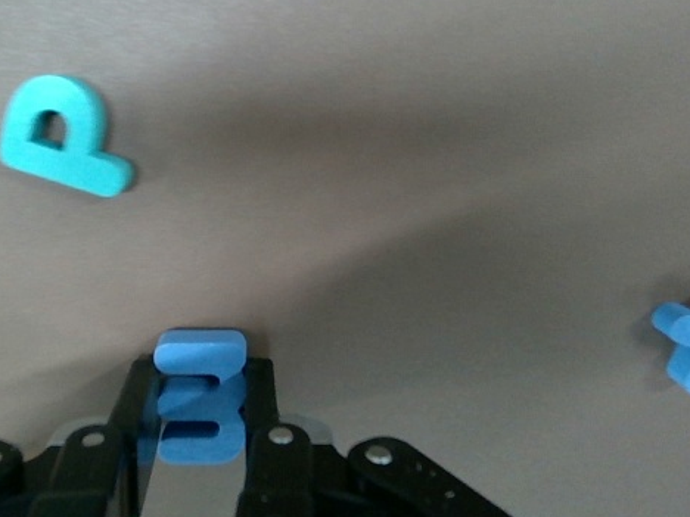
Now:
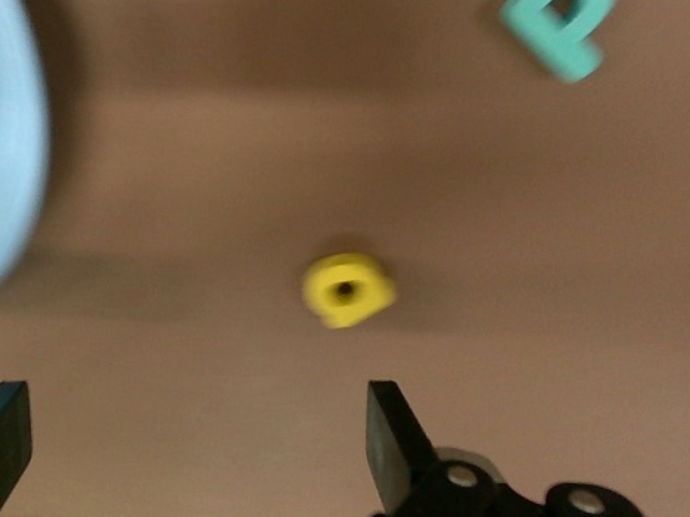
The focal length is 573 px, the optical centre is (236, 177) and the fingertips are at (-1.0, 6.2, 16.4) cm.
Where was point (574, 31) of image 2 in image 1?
[78, 148]
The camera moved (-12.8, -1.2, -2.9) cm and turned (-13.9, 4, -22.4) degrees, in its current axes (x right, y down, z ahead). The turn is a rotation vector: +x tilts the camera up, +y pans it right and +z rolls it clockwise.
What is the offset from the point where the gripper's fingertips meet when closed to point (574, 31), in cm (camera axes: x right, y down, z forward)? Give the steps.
In image 1: (78, 148)
Lens distortion: small
Without the rotation = (78, 148) rotated by (13.9, -4, 22.4) degrees = (78, -67)
Shift in x = 78 - 574 = -496 px
Pixels from centre = 78 - 236 = -158 px
Depth = (focal length * move right - pixels from centre * move ahead) / shift = (573 * (-12.8) - (-158) * (-2.9)) / (-496) = (-7334.4 - 458.2) / (-496) = -7792.6 / (-496) = 15.7 cm
Right of the camera = (x - centre x) * depth / focal length = (574 - 236) * 15.7 / 573 = 9.3 cm
Down from the camera = (y - centre y) * depth / focal length = (31 - 177) * 15.7 / 573 = -4.0 cm
From the fingertips = (right, down, depth) - fingertips = (9.3, -4.0, 15.7) - (-1.0, 6.2, 16.4) = (10.3, -10.2, -0.7) cm
Between the fingers? no
